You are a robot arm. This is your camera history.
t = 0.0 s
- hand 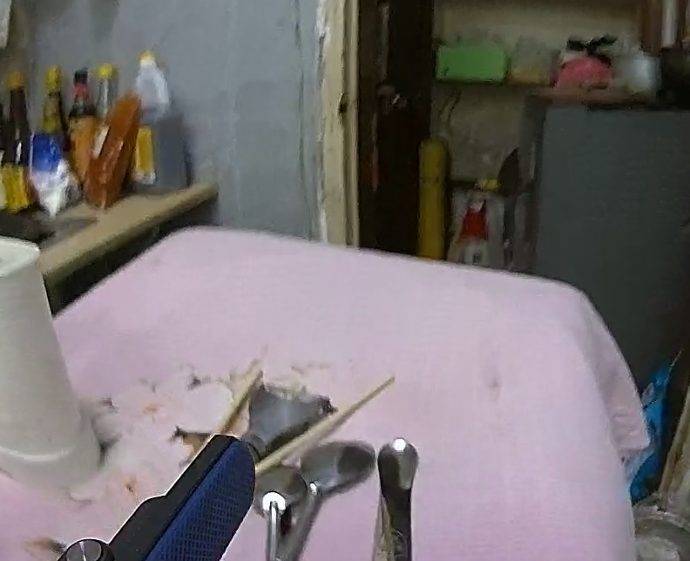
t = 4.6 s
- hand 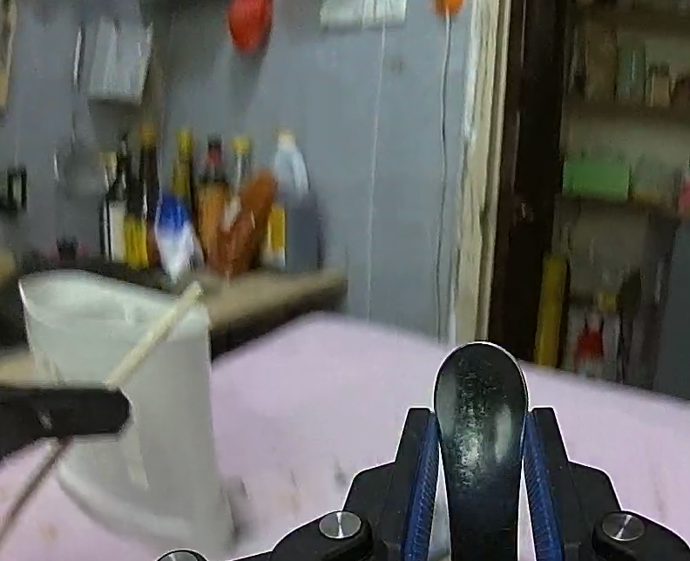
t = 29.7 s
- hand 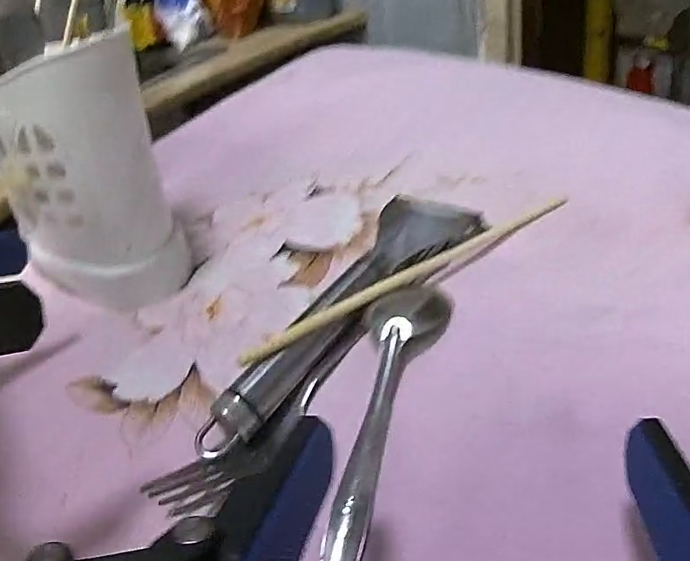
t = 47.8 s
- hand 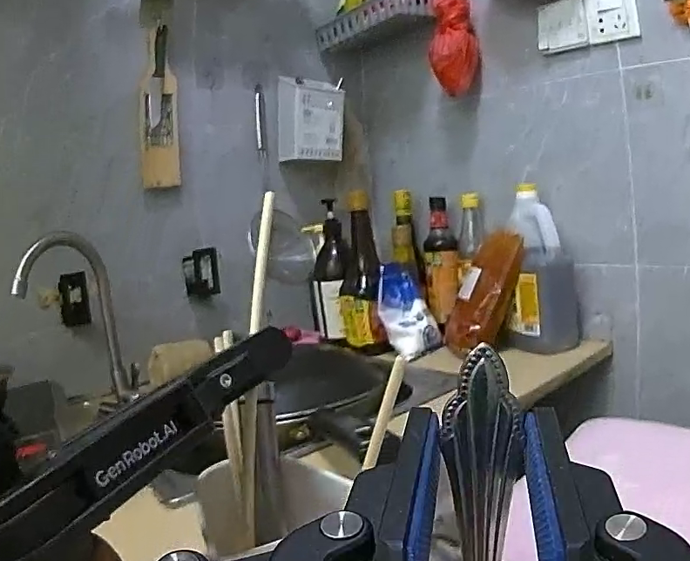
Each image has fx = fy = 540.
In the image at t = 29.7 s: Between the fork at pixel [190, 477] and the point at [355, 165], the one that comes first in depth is the fork at pixel [190, 477].
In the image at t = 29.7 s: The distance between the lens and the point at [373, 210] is 291mm.
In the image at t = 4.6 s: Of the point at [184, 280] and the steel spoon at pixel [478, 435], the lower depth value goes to the steel spoon at pixel [478, 435].
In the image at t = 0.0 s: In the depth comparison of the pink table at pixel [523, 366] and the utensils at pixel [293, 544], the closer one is the utensils.
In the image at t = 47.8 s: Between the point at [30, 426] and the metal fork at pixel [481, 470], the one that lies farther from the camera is the point at [30, 426].
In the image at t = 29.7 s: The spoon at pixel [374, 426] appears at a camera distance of 178mm.
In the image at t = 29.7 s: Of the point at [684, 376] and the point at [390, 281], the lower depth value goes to the point at [684, 376].
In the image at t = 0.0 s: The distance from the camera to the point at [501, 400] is 323mm.
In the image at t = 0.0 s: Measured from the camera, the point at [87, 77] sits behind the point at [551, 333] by 575mm.
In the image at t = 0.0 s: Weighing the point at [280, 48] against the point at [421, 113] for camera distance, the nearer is the point at [280, 48].
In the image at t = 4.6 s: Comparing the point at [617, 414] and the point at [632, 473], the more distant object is the point at [617, 414].
